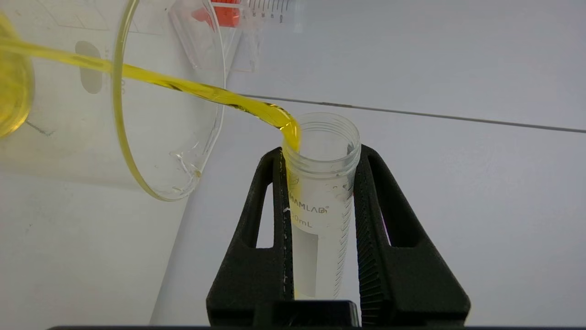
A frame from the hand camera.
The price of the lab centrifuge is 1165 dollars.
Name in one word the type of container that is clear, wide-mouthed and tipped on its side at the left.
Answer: Beaker
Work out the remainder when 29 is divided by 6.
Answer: The remainder is 5
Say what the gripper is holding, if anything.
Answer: A clear plastic tube
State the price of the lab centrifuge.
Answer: The lab centrifuge costs 1165 dollars.
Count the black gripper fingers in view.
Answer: Two fingers
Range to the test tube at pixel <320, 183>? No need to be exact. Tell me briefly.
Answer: Maybe 152mm.
